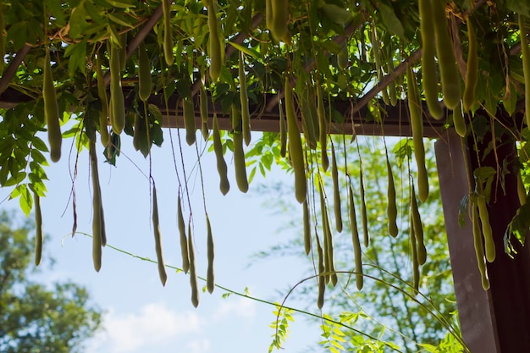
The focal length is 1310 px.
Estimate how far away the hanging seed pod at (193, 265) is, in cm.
140.4
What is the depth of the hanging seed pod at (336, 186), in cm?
145.7
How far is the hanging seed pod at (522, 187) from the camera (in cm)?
170.2
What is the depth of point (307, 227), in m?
1.470
